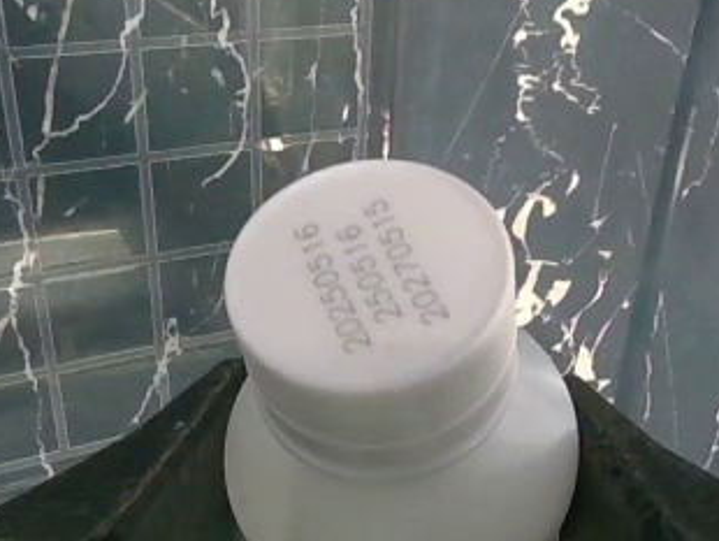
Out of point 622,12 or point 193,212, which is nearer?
point 193,212

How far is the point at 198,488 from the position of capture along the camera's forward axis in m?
0.10

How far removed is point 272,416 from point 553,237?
0.14m

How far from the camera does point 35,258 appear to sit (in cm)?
17.6

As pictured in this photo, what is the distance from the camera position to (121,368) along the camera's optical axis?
7.70 inches

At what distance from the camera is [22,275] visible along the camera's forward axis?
17.7 centimetres

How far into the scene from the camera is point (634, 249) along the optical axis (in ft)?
0.80

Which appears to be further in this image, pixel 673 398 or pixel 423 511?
pixel 673 398

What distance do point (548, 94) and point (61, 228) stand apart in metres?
0.11

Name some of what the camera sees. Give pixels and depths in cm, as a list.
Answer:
- small white-capped bottle (374, 379): 8.9 cm

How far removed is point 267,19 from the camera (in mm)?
173

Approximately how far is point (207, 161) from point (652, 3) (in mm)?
109

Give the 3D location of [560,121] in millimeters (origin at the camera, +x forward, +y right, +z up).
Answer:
(213, 48, 35)

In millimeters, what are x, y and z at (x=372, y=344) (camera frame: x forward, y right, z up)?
(92, 1, -7)

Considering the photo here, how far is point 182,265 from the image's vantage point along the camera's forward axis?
0.622ft

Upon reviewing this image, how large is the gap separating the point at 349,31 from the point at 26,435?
0.11 meters

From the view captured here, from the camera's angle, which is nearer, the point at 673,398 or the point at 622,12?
the point at 622,12

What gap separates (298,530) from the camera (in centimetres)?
10.9
